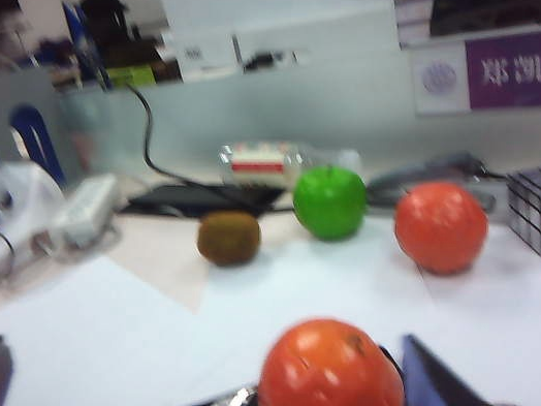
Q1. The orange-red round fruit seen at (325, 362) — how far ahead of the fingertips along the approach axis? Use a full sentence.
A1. In the pointing direction, the distance still to close between the jaws and the orange-red round fruit seen at (325, 362) is 9.1 cm.

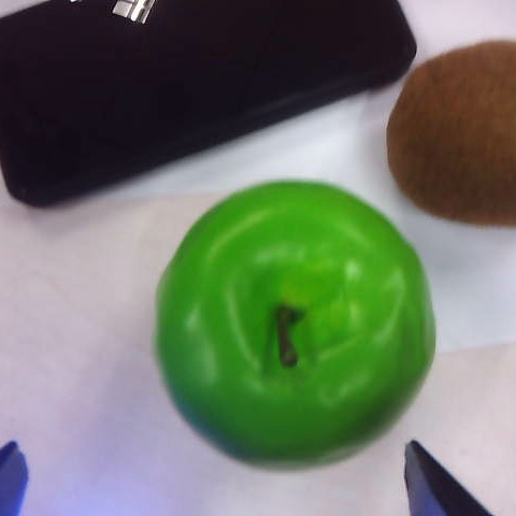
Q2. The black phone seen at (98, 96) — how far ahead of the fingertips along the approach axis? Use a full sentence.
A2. In the pointing direction, the distance still to close between the jaws and the black phone seen at (98, 96) is 13.7 cm.

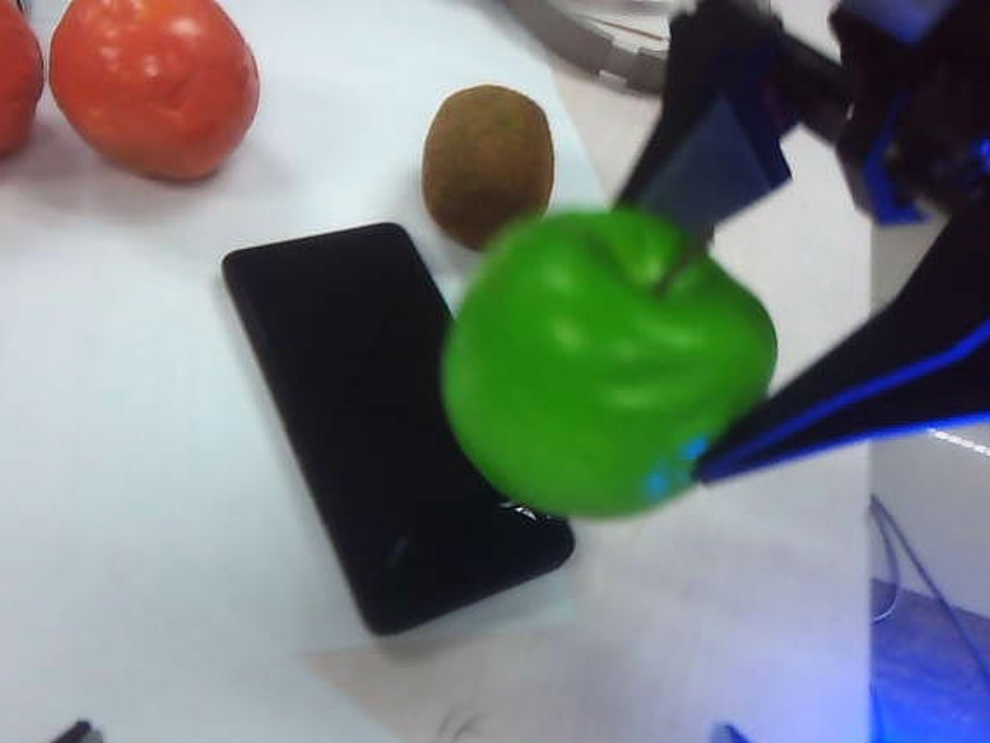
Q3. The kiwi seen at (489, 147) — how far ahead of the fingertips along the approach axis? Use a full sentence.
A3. In the pointing direction, the distance still to close between the jaws and the kiwi seen at (489, 147) is 27.1 cm.

